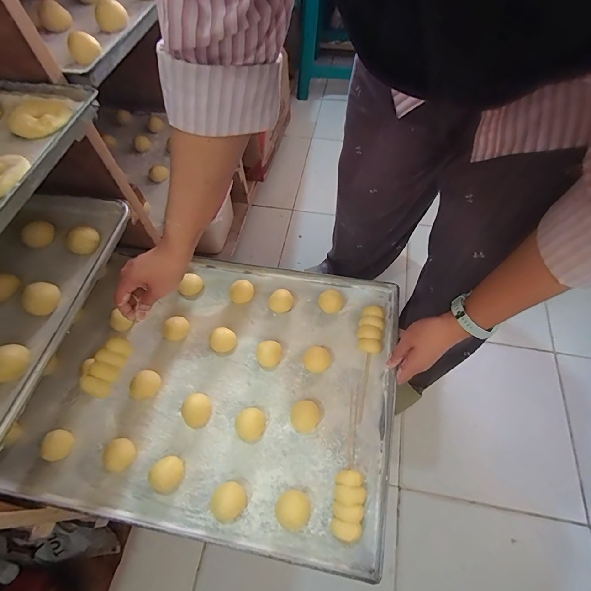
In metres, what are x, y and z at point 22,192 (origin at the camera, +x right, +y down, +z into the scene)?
(-0.237, -0.089, 0.290)

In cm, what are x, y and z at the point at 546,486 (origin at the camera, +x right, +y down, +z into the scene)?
(56.7, 43.4, 69.5)

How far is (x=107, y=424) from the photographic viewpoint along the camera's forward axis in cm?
46.6

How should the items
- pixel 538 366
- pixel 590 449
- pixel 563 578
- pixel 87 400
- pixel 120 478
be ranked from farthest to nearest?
pixel 538 366 → pixel 590 449 → pixel 563 578 → pixel 87 400 → pixel 120 478

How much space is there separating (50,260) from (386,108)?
516 mm

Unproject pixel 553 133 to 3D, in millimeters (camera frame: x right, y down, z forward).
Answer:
(267, -167, 340)

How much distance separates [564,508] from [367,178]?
0.824 meters

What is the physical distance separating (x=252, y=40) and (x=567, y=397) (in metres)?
1.025

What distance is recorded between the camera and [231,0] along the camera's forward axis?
0.846ft

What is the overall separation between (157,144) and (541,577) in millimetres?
1263

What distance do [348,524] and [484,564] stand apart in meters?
0.506

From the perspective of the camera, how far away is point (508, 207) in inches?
15.60

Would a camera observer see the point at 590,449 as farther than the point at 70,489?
Yes

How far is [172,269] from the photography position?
1.381 ft

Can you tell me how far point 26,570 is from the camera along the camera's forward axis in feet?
1.784

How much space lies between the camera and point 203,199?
385mm

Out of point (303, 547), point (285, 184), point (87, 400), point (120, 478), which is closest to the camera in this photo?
point (303, 547)

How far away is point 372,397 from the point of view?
0.471 metres

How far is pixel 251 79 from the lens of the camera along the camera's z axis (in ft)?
1.047

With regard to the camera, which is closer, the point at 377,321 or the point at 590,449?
the point at 377,321

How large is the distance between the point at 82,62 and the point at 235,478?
568mm

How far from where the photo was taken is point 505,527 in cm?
65.8

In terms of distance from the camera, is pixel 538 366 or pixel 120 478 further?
pixel 538 366
